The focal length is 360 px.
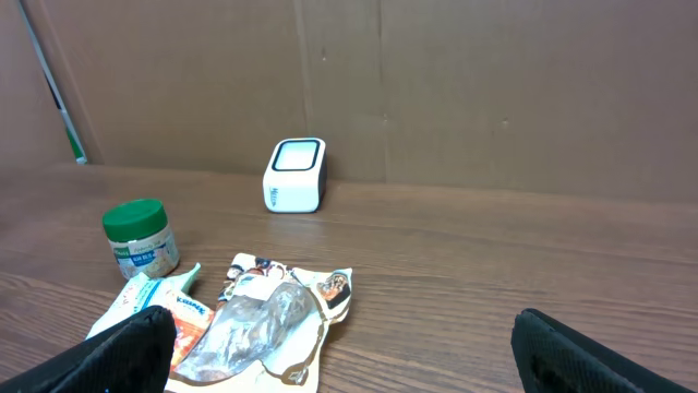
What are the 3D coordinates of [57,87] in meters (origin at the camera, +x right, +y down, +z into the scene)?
(-0.729, -0.270, 0.884)

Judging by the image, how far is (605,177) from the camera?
0.529 meters

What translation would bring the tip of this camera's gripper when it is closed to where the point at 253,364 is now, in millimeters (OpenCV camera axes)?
(-75, 103, 193)

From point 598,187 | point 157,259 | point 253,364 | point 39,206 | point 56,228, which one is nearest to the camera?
point 253,364

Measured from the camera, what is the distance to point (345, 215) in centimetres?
54.9

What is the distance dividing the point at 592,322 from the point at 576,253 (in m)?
0.116

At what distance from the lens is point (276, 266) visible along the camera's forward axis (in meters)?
0.386

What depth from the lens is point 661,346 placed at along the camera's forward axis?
0.966ft

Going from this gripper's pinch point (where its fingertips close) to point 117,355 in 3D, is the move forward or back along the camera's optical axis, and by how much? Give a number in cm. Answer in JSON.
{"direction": "back", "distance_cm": 2.2}

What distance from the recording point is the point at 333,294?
1.147 feet

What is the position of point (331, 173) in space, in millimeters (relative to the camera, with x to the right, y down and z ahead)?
(-29, -43, 694)

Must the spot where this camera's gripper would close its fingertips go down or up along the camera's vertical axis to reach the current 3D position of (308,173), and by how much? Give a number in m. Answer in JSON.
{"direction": "up", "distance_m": 0.069}

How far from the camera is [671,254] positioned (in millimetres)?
402

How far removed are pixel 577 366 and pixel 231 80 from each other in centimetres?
72.1

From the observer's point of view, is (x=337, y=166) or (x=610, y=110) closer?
(x=610, y=110)

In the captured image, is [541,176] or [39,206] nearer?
[541,176]

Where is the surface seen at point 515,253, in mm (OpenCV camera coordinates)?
(205, 71, 427)

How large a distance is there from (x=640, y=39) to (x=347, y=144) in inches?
17.36

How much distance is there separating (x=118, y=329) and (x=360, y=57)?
0.570 m

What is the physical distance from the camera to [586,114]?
0.504 meters

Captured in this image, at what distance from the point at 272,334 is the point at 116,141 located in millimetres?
813

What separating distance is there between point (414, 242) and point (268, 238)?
204 mm

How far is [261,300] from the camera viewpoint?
338mm

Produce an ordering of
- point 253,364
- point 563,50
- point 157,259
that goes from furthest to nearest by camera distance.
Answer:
point 563,50, point 157,259, point 253,364

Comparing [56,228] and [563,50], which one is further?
[56,228]

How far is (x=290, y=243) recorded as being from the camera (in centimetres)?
48.7

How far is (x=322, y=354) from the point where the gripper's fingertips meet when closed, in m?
0.245
